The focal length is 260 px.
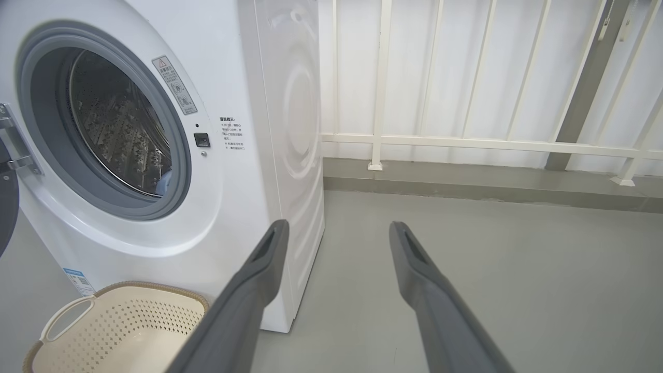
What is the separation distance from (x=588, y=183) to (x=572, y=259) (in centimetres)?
53.2

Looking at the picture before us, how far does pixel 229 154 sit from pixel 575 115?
51.92 inches

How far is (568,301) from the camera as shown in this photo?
1.995 feet

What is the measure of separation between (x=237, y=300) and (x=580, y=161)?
5.115 ft

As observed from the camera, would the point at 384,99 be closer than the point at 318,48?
No

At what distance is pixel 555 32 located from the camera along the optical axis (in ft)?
2.889

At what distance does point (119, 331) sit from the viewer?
0.531 metres

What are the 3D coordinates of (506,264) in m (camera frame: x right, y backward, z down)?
(0.518, -0.736, 0.231)

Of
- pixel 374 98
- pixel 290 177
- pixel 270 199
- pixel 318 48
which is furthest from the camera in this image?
pixel 374 98

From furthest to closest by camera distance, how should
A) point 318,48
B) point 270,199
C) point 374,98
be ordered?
point 374,98 → point 318,48 → point 270,199

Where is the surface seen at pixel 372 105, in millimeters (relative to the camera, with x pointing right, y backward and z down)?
(177, -1065, -337)

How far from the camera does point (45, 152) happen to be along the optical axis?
429 mm

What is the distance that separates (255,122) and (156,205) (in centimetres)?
26.4

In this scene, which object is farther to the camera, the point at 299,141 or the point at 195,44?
the point at 299,141

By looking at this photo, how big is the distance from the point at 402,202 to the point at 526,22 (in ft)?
2.623

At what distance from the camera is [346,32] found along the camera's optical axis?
3.159 feet

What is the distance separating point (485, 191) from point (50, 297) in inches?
59.49

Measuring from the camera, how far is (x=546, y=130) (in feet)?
3.376

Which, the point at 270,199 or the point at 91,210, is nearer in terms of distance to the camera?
the point at 270,199

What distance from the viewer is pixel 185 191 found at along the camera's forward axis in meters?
0.424

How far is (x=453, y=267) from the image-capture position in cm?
72.9

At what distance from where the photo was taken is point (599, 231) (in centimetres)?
85.0

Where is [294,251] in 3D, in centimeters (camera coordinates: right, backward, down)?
(-7.5, -53.9, 13.9)
